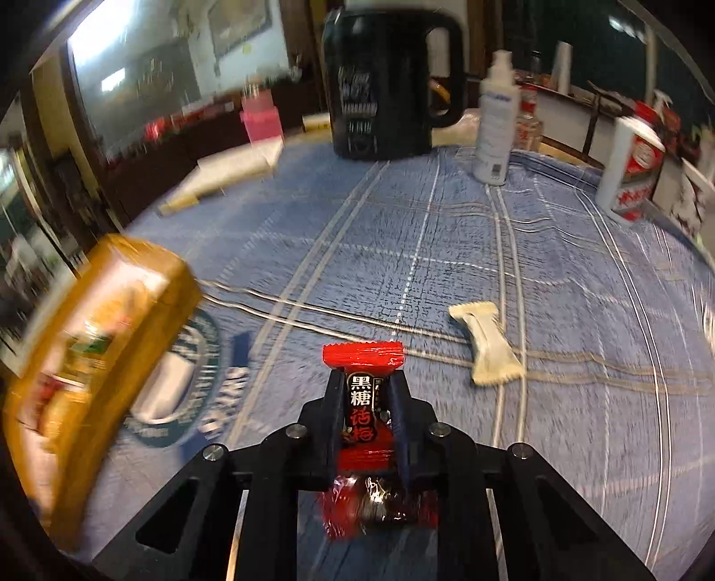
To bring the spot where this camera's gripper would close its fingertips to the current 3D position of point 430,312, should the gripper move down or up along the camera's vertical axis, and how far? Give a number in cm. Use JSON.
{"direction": "up", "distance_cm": 3.3}

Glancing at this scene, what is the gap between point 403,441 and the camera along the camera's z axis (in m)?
0.077

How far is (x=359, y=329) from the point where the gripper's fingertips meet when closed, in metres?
0.051

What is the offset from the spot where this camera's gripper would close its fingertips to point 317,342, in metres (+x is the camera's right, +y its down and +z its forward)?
(-0.031, -0.015, 0.042)

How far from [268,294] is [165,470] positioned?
15.0cm

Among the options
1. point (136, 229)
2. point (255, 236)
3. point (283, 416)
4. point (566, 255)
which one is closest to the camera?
point (283, 416)

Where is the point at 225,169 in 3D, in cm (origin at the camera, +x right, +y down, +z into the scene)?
(-24.4, -24.2, 39.2)

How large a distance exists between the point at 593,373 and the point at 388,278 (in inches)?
6.56

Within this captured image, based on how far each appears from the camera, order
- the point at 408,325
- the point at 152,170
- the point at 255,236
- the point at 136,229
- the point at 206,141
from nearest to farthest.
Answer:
the point at 408,325 < the point at 255,236 < the point at 136,229 < the point at 152,170 < the point at 206,141

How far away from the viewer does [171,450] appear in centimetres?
12.5

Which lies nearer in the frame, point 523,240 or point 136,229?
point 523,240

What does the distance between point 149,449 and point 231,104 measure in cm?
150.5

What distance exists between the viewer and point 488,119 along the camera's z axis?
0.768 feet

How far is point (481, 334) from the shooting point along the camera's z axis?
0.145 metres

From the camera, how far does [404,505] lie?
0.097m

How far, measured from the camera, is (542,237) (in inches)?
8.68

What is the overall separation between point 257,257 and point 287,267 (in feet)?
0.122

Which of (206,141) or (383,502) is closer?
(383,502)

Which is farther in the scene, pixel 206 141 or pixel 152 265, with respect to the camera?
pixel 206 141

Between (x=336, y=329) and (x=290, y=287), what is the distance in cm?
5.5

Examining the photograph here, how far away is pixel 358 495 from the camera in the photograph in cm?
10.1

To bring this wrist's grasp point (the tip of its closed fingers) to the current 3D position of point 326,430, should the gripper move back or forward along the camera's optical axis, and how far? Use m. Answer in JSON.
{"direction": "back", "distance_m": 0.047}

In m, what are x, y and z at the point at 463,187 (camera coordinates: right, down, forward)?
(0.114, -0.137, 0.281)

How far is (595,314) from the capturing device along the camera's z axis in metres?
0.162

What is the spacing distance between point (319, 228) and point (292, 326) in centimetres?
11.0

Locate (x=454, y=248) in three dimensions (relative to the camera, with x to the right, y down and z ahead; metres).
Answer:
(0.075, -0.049, 0.217)

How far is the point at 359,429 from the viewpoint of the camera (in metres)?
0.106
